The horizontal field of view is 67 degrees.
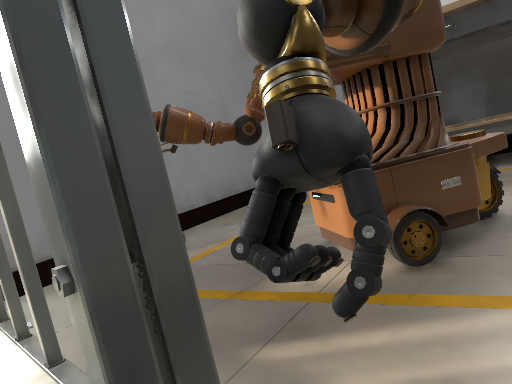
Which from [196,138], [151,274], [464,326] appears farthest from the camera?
[196,138]

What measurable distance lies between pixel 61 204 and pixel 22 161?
1.74 m

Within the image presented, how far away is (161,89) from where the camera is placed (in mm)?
2344

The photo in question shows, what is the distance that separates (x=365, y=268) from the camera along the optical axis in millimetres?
257

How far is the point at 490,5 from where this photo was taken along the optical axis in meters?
1.86

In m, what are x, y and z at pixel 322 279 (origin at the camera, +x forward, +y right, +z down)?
(0.968, 0.166, 0.218)

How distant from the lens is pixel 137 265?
0.645 ft

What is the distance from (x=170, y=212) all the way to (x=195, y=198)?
7.465ft

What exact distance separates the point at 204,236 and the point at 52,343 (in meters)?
1.52

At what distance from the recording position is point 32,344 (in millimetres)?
539

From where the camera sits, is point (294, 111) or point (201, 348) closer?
point (201, 348)

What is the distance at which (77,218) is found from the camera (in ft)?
0.56

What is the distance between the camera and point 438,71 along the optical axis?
2576 mm

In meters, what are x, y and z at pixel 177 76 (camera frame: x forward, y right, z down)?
(2.468, -0.498, -0.733)

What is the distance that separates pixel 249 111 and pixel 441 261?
2.280ft

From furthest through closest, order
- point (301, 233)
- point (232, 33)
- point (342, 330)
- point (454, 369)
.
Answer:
1. point (232, 33)
2. point (301, 233)
3. point (342, 330)
4. point (454, 369)

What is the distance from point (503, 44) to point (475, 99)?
343 millimetres

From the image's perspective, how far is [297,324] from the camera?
2.475ft

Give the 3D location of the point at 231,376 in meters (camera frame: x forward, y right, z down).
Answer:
(0.625, -0.039, 0.297)

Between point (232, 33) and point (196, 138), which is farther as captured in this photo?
point (232, 33)

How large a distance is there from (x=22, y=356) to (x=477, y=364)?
582 millimetres

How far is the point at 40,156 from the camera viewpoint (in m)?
0.17

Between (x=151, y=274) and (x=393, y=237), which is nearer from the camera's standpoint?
(x=151, y=274)
